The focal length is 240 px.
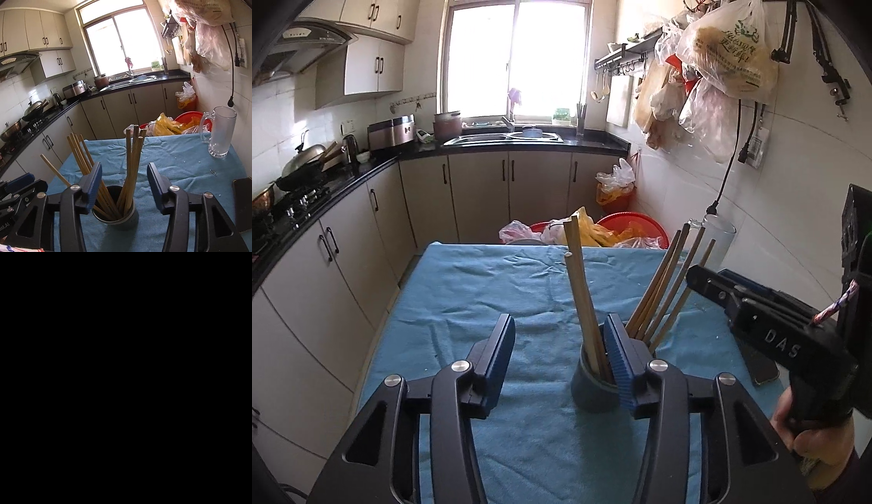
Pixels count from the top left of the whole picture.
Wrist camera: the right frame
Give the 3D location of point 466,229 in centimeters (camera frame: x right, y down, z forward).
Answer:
(-63.3, -19.8, 151.2)

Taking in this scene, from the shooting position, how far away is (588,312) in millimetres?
219

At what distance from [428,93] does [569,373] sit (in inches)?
80.97

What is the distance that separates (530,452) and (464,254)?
0.406 metres

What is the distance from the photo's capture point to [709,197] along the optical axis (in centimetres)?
66.2

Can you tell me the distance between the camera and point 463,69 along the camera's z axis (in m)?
1.339

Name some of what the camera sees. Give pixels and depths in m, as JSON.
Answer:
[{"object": "cup", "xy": [589, 392], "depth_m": 0.227}]

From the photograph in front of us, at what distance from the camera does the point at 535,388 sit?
27.9cm

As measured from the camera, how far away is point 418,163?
1.186 meters

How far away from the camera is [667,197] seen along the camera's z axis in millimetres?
933

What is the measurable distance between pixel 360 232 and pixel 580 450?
1.242 m

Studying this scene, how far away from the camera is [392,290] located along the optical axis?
1.202m

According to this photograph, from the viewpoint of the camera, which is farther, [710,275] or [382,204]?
[382,204]

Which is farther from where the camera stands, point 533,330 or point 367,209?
point 367,209

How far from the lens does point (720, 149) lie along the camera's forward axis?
51.7 centimetres

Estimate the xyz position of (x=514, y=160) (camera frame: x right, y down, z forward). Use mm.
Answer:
(-266, -561, 1274)

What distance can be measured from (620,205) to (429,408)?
4.311 ft

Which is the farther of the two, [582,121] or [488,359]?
[582,121]
